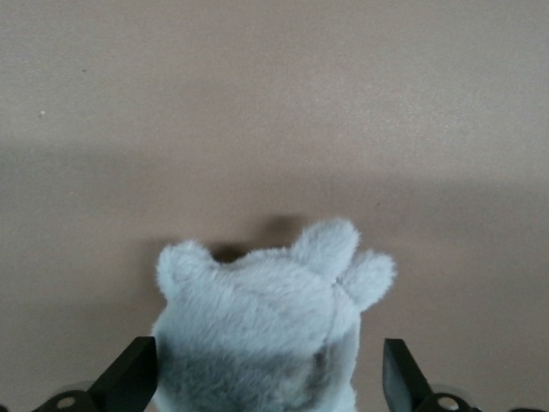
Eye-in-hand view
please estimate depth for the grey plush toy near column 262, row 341 13.4 centimetres
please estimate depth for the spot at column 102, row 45 16.6 centimetres
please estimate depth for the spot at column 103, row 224 17.7 centimetres
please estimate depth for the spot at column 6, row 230 17.2 centimetres
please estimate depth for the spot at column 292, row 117 18.1 centimetres
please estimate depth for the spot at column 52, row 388 18.5 centimetres
